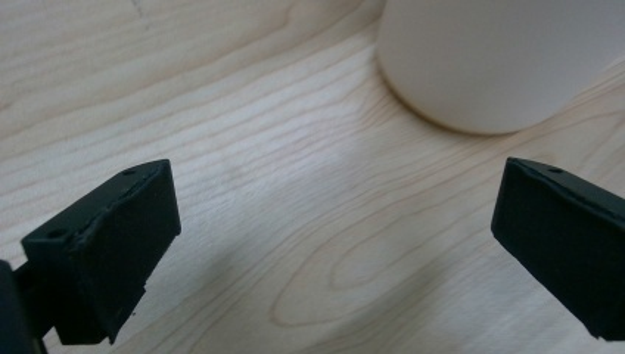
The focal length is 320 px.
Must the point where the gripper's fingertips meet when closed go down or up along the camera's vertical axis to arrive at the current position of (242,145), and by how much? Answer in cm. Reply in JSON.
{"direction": "up", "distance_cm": 1.9}

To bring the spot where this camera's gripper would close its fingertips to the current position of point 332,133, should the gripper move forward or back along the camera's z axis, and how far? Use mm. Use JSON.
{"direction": "forward", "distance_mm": 19}

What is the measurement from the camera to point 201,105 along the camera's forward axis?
0.135 metres

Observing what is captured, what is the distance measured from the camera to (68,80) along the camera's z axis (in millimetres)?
138

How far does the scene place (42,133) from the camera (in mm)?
126

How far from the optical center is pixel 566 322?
0.103m

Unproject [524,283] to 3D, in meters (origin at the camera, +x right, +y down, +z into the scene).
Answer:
(0.072, 0.037, 0.107)

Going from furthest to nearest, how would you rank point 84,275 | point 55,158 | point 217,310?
point 55,158 > point 217,310 > point 84,275

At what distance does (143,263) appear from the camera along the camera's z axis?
0.069 m

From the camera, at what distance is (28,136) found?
4.91 inches

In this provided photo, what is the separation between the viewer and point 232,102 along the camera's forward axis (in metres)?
0.136

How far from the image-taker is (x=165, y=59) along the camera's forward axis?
14.5 cm

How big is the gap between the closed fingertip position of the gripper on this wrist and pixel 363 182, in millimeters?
14

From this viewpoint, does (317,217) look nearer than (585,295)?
No

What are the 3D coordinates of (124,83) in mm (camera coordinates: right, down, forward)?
(-81, -41, 138)

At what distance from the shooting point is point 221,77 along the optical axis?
14.2 cm

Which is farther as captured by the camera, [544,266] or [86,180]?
[86,180]

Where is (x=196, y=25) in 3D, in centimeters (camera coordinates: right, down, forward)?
(-5.6, -7.4, 15.5)

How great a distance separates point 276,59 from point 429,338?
12.7 cm

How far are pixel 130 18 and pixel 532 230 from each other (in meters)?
0.186

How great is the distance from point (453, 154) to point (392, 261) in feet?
0.172

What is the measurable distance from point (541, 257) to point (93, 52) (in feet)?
0.607

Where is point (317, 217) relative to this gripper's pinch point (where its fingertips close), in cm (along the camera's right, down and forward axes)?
(-0.8, 0.8, 0.3)

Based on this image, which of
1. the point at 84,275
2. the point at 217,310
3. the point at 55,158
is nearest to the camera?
the point at 84,275

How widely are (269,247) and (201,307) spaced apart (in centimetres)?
2.8

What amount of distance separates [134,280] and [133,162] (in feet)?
0.228

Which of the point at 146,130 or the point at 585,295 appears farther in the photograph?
the point at 146,130
